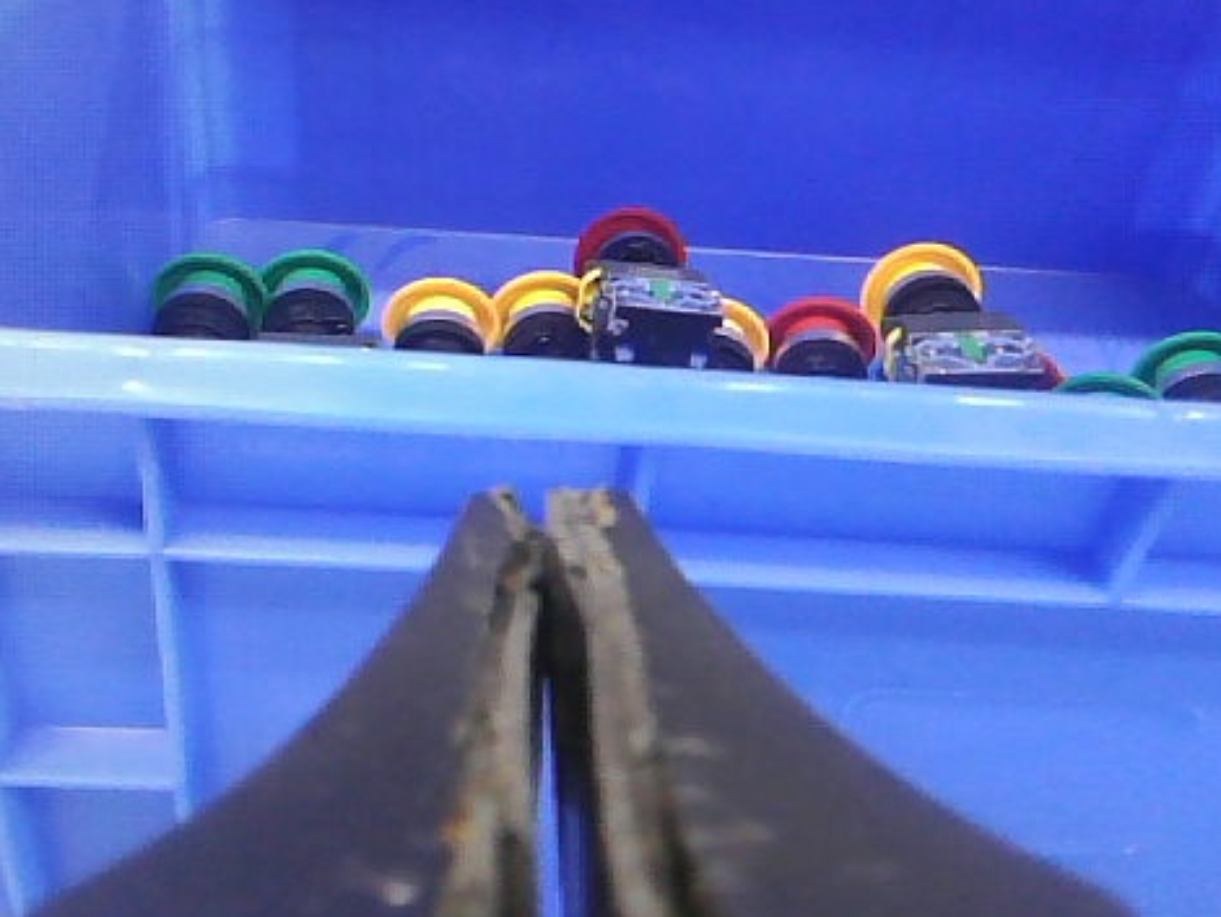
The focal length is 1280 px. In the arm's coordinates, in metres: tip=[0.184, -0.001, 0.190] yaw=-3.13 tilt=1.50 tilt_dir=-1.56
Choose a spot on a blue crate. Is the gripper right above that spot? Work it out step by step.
Blue crate: pixel (55, 559)
Where the gripper would land: (530, 718)
Offset right in the image ~ -0.066 m
Offset up in the image ~ 0.061 m
Image right, in the arm's axes = (cos(yaw), sin(yaw)) = (cos(-3.13), sin(-3.13)) = (-1.000, -0.012)
Image up, in the arm's axes = (-sin(yaw), cos(yaw)) = (0.012, -1.000)
Move = offset right * image right + offset up * image up = -0.066 * (-1.000, -0.012) + 0.061 * (0.012, -1.000) = (0.067, -0.060) m
New position = tip + move = (0.184, -0.001) + (0.067, -0.060) = (0.251, -0.061) m
Distance to move = sqrt(0.067**2 + (-0.060)**2) = 0.090 m
Lined up (within 0.02 m)? 0.090 >= 0.02, so no
